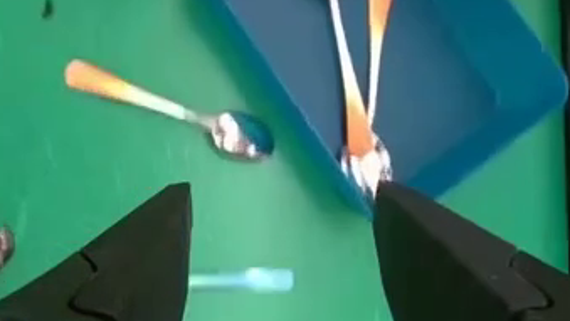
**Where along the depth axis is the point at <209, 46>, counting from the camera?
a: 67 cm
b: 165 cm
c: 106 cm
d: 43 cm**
d: 43 cm

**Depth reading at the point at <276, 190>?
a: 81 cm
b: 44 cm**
b: 44 cm

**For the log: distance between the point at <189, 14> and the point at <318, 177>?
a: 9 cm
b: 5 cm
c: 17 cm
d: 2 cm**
c: 17 cm

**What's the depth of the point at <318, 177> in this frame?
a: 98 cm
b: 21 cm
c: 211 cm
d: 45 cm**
d: 45 cm

